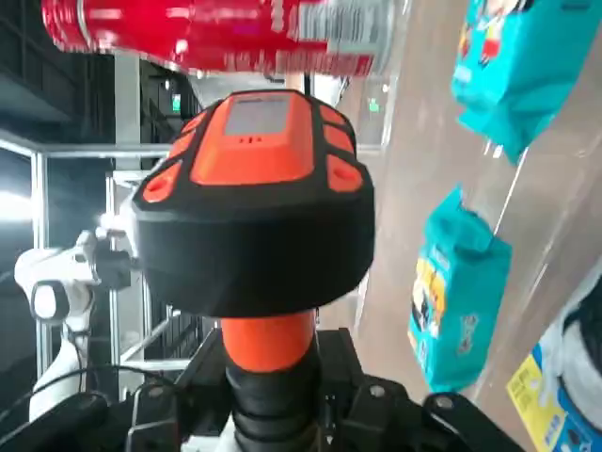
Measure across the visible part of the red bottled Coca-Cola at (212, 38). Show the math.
True size ~ 18.6 cm
Opposite edges: (51, 38), (389, 38)
Size in pixels = 389 - 51 = 338 px
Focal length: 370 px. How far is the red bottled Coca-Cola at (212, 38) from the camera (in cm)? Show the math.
Distance from the camera = focal length * true size / size in pixels = 370 * 18.6 / 338 = 20.4 cm
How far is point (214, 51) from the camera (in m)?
0.197
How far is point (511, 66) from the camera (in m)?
0.138
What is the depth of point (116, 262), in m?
0.853
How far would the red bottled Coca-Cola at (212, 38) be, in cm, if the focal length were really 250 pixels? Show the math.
Distance from the camera = focal length * true size / size in pixels = 250 * 18.6 / 338 = 13.8 cm
